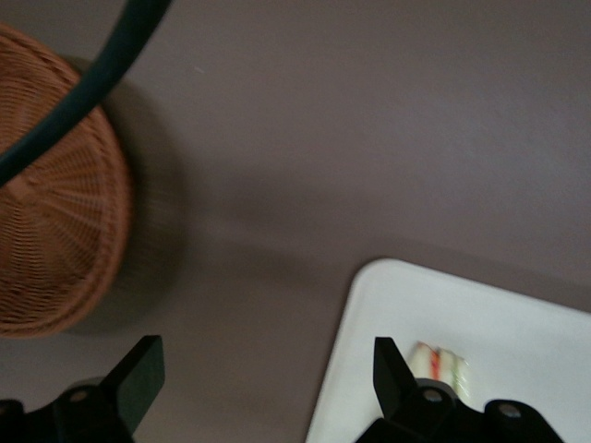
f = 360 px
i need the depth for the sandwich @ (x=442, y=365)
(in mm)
328 millimetres
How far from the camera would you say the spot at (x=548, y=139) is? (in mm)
285 millimetres
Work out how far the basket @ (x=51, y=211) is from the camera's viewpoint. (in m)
0.363 metres
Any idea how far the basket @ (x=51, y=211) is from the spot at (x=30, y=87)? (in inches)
4.8 inches
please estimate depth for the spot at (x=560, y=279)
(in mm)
302 millimetres
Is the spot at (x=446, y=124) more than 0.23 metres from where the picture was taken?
yes
